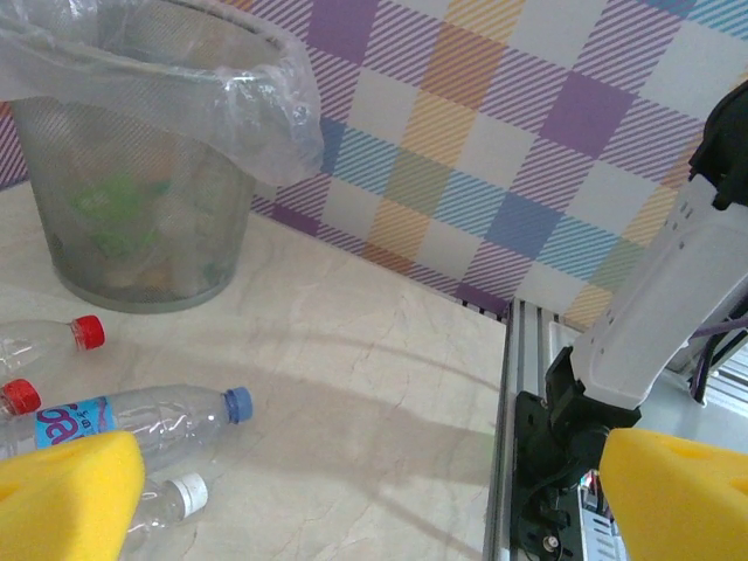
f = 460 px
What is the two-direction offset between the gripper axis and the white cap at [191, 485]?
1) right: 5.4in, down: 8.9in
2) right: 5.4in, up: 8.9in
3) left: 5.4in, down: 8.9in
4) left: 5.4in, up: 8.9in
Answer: 3)
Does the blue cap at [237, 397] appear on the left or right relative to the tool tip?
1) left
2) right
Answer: 1)
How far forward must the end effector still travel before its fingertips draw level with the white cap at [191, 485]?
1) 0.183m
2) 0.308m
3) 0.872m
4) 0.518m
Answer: 1)
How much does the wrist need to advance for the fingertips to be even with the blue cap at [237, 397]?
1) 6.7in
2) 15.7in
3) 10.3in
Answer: 3)
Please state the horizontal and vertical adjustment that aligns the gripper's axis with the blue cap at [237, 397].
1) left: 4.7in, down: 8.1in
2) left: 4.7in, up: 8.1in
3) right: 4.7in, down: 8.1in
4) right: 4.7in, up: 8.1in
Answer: 1)
